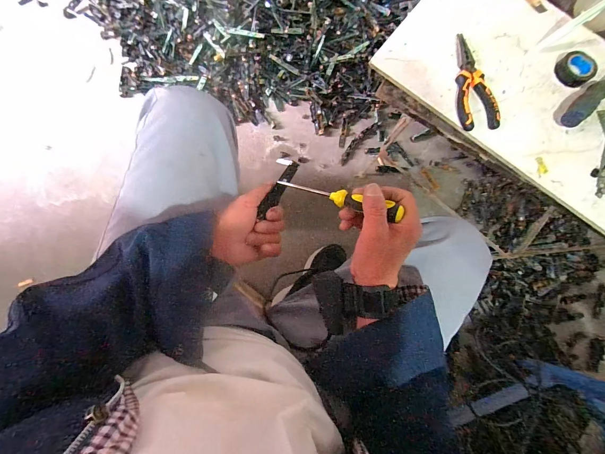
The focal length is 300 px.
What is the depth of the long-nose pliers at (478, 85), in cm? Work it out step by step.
Edges: (461, 34), (469, 131)
Actual size across the view ≈ 15.1 cm
Size in the image = √((469 - 461)² + (131 - 34)²) = 97 px
Depth = focal length × actual size / size in the image = 300 × 15.1 / 97 = 46.7 cm
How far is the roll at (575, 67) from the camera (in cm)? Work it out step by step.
Edges: (553, 69), (597, 69)
Actual size across the view ≈ 7.1 cm
Size in the image = 597 - 553 = 44 px
Depth = focal length × actual size / size in the image = 300 × 7.1 / 44 = 48.4 cm
